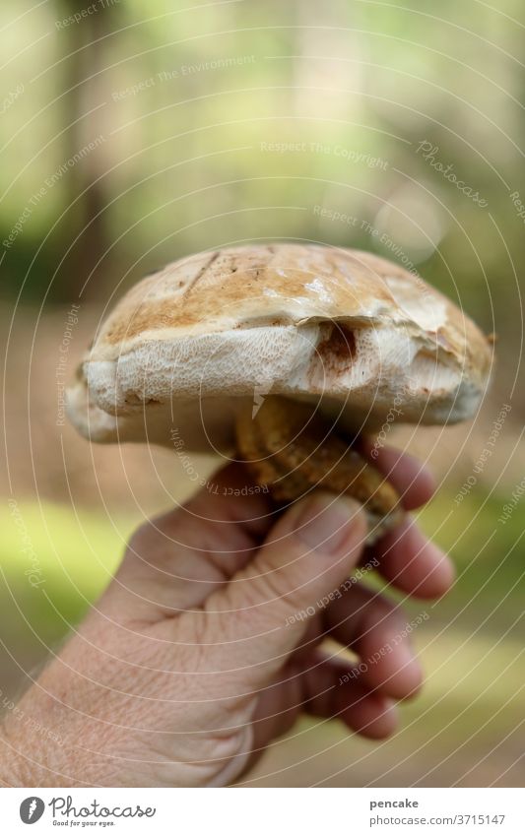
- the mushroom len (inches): 4.7
